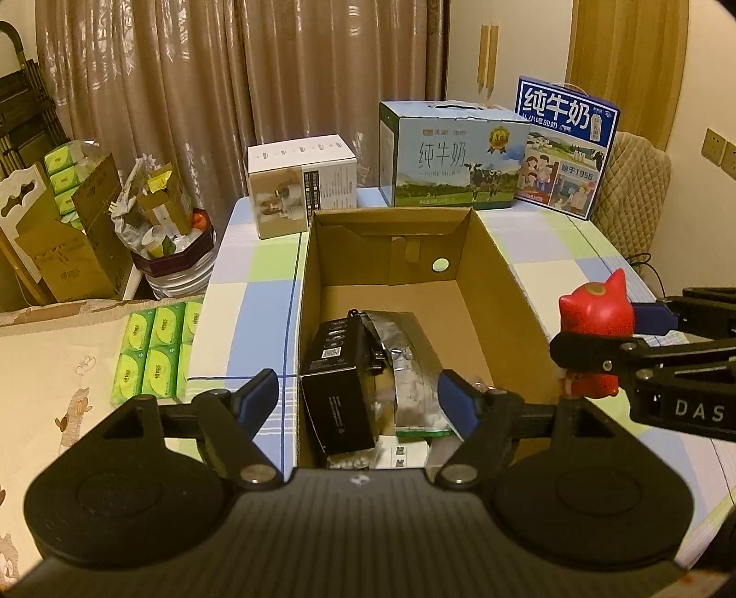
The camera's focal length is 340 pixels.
Seen from the camera, the full bin near (x=175, y=262) lies at a depth of 95.6 cm.
The figurine near (x=593, y=318) lies at roughly 13.9 cm from the camera.
The image puts the open cardboard box near (x=506, y=276) at a depth of 34.3 cm.
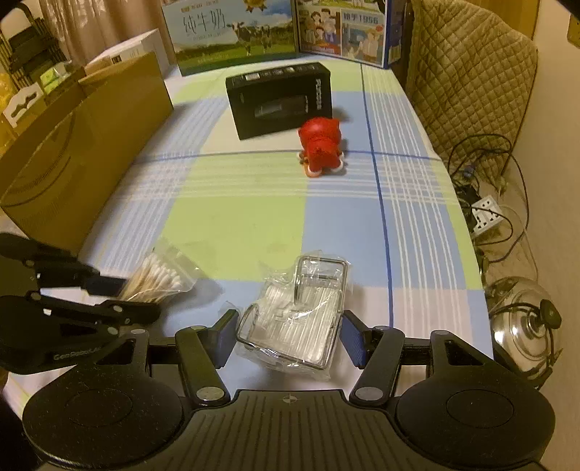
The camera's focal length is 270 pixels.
Seen from the camera, pixel (x=190, y=103) lies at a depth of 41.8 cm.
The cardboard box near (x=72, y=145) lies at roughly 21.7 cm from the camera.
The image puts pixel (x=126, y=311) at a depth of 16.7 cm.
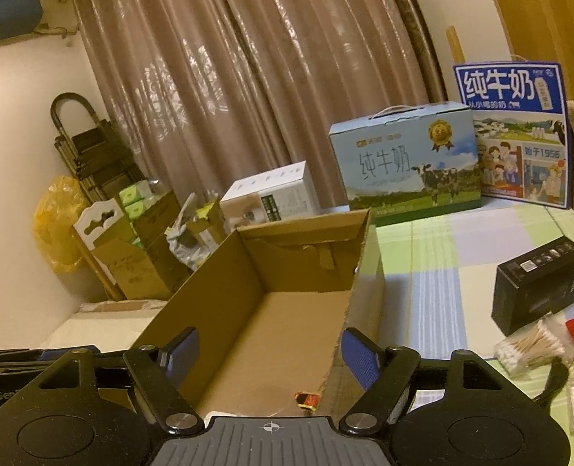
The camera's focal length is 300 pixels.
Seen from the camera, pixel (x=369, y=411) lies at a depth of 5.8 cm.
Pixel (x=286, y=106) lies at roughly 141.5 cm from the camera.
The image puts pixel (x=291, y=68) at a depth of 133.9 cm.
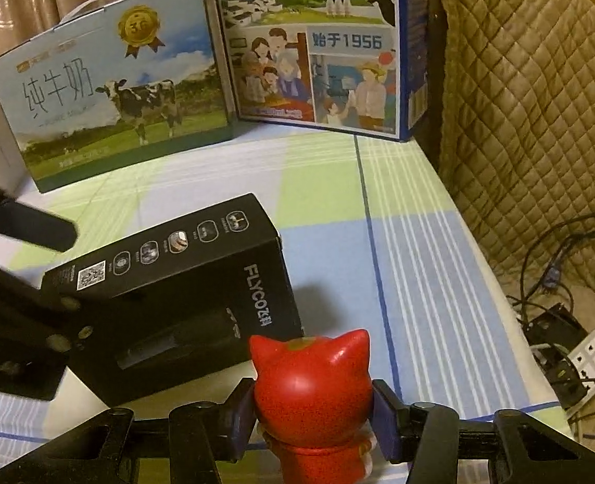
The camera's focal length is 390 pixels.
Seen from the camera, the red cat figurine near (x=314, y=394) lies at a depth of 10.9 cm.
Pixel (x=449, y=387) lies at roughly 18.6 cm from the camera.
The image puts the cow near (x=116, y=85) at a depth of 37.7 cm.
